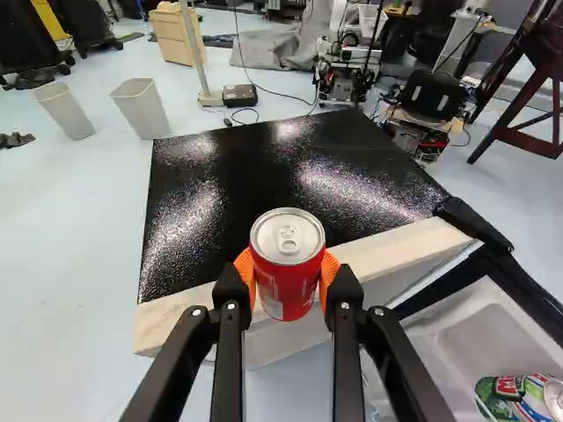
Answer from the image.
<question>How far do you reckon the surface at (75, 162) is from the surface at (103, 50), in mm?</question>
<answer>3243 mm</answer>
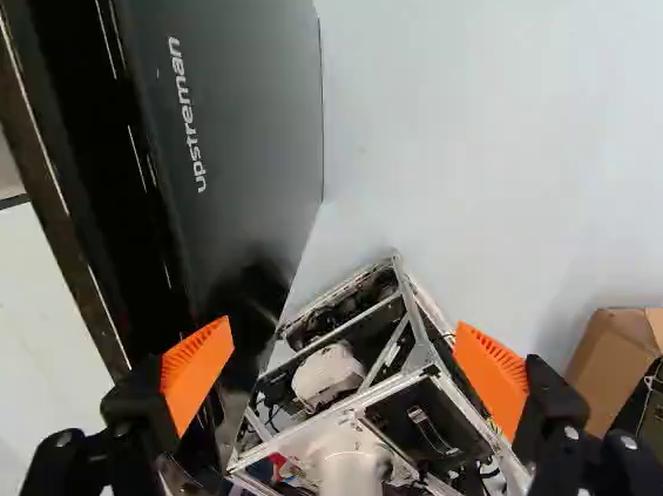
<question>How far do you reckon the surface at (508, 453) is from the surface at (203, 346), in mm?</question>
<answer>643 mm</answer>
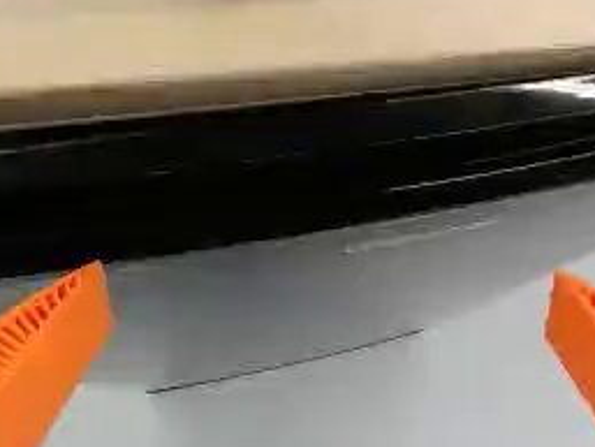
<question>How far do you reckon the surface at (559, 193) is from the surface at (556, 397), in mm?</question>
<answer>886 mm</answer>
